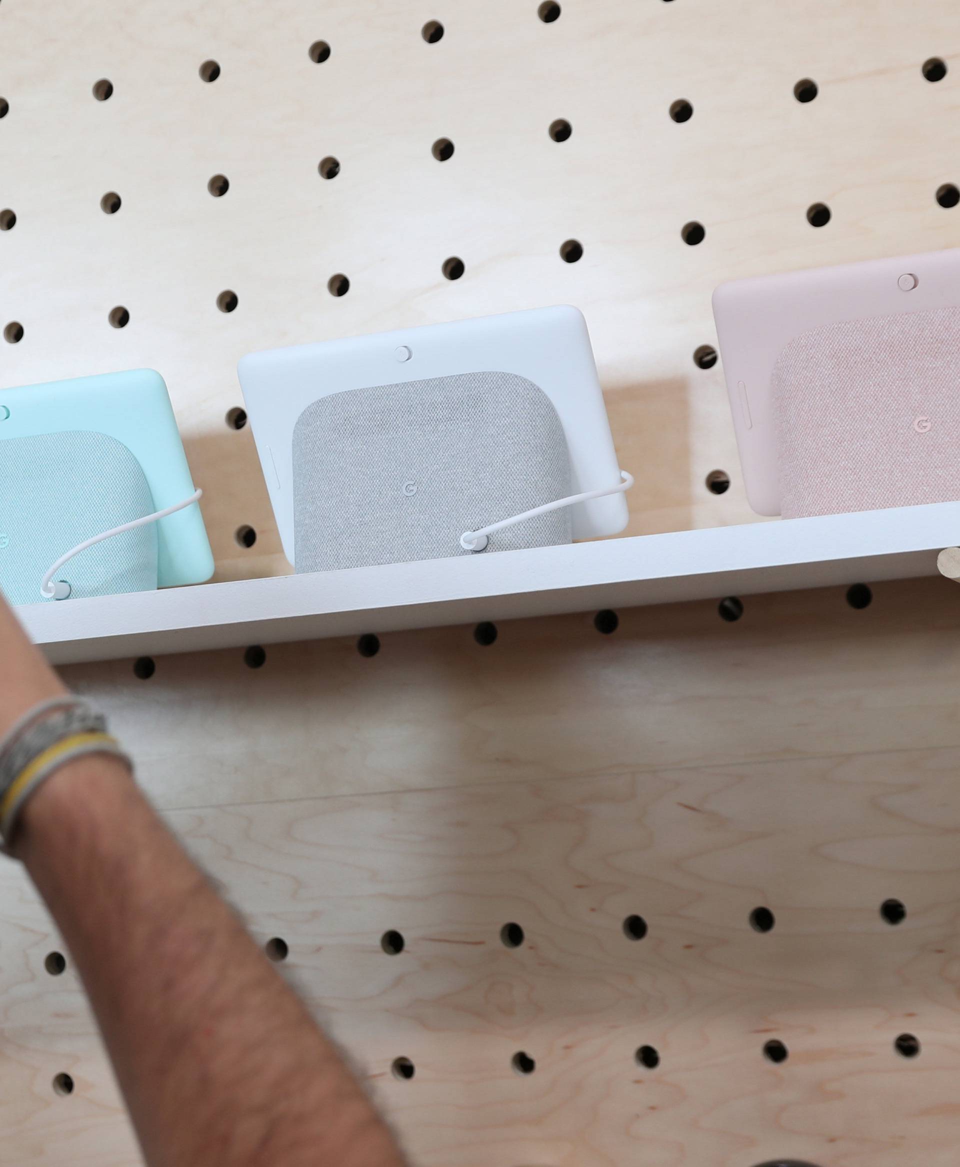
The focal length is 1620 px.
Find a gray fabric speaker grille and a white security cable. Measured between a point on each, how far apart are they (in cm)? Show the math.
Gray fabric speaker grille: at (426, 470), depth ≈ 78.4 cm
White security cable: at (586, 497), depth ≈ 75.8 cm
Difference across the image ≈ 7.7 cm
Depth difference = 78.4 - 75.8 = 2.6 cm
Distance = √(difference across the image² + depth difference²) = √(7.7² + 2.6²) = 8.1 cm
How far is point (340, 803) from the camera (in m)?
0.888
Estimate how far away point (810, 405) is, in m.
0.782
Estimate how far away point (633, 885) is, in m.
0.847
